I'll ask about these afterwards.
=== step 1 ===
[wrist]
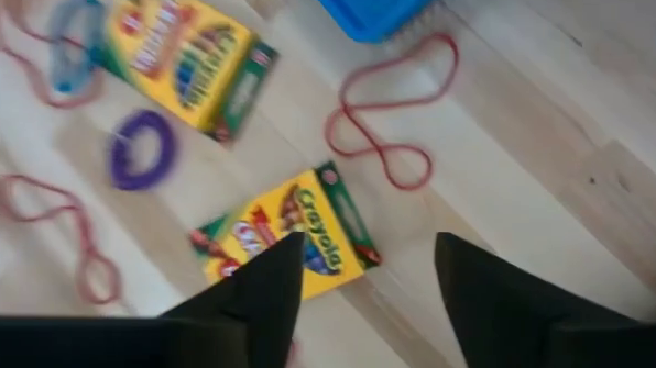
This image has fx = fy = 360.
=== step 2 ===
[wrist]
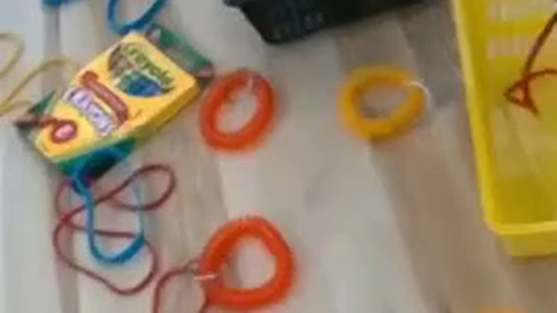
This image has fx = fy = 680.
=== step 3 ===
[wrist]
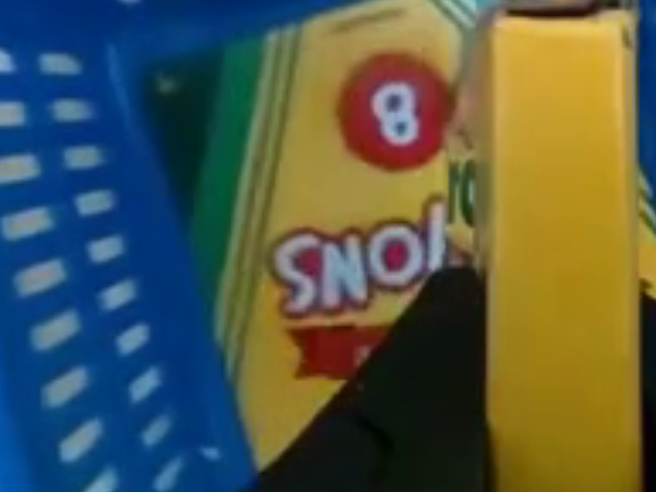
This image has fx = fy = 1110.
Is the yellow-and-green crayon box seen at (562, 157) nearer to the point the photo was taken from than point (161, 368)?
yes
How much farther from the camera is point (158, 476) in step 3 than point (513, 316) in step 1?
3.7 inches
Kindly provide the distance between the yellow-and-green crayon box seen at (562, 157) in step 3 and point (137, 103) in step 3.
~4.3 inches
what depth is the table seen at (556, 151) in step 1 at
~7.7 inches
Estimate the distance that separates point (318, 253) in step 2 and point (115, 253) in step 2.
~4.6 inches
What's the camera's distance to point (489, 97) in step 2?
~15.1 inches
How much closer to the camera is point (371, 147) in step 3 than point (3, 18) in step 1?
4.2 inches
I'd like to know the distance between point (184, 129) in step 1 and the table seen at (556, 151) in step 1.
~9.1 inches
